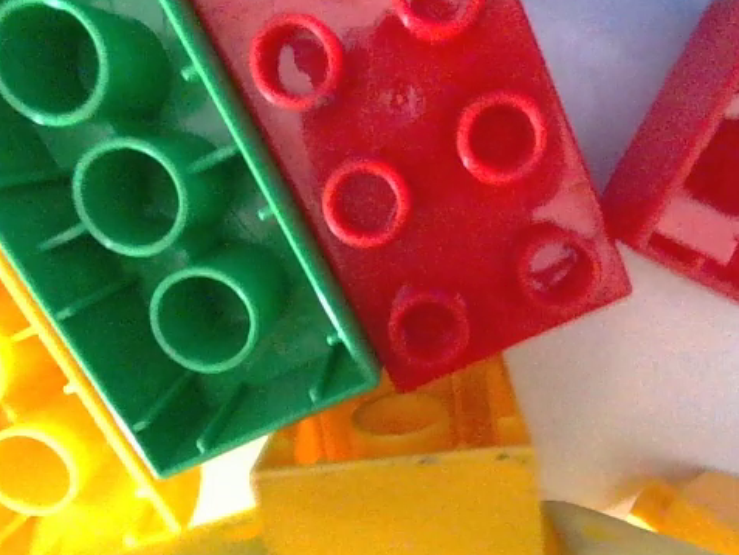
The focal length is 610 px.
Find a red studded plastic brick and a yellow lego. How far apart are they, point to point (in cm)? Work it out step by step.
Red studded plastic brick: at (383, 59), depth ≈ 6.4 cm
Yellow lego: at (402, 513), depth ≈ 6.8 cm
Offset in the image plane ≈ 4.9 cm
Depth offset = 6.8 - 6.4 = 0.4 cm
Total distance = √(offset in the image plane² + depth offset²) = √(4.9² + 0.4²) = 4.9 cm
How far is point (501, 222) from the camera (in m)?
0.070
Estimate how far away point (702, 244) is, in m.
0.087
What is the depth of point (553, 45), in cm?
8.1
